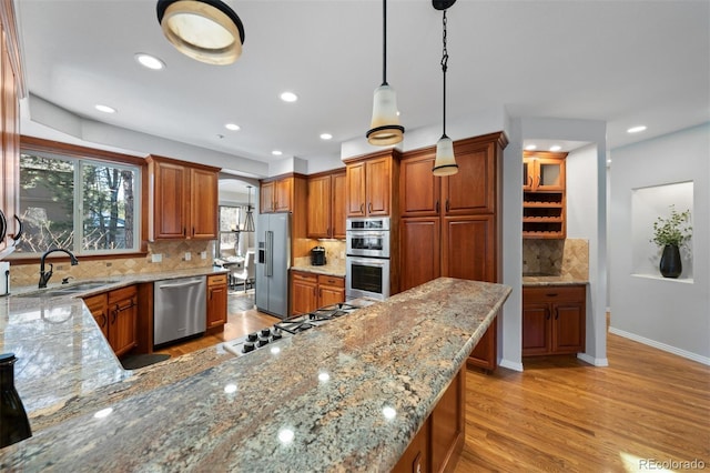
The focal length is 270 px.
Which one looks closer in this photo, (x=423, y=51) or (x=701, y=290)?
(x=423, y=51)

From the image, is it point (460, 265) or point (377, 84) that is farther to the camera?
point (460, 265)

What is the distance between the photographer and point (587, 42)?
1.85m

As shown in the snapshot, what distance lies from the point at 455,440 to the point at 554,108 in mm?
3151

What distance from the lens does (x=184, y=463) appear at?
42 centimetres

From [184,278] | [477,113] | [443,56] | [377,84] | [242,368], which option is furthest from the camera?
[184,278]

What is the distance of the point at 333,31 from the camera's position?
1.75 m

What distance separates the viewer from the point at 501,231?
9.75 ft

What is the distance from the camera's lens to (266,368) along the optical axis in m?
0.76

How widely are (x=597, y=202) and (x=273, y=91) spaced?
3693 mm

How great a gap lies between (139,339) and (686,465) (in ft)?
16.2

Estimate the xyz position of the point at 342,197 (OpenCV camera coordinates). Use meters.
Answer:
(-0.20, -0.62, 4.27)

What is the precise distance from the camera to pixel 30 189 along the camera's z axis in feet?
9.64

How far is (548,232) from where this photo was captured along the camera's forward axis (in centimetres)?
353

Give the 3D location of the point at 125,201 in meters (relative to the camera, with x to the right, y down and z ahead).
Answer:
(-3.07, -0.47, 3.64)

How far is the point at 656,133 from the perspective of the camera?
3396 mm

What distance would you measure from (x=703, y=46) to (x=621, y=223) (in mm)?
2681

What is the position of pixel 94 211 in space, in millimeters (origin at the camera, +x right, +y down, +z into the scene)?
(-3249, -312, 3396)

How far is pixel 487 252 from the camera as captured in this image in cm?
279

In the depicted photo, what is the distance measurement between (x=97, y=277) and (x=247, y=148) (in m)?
2.50

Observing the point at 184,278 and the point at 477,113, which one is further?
the point at 184,278

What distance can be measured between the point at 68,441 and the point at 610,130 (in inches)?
192

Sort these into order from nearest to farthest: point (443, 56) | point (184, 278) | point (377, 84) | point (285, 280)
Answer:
point (443, 56) < point (377, 84) < point (184, 278) < point (285, 280)
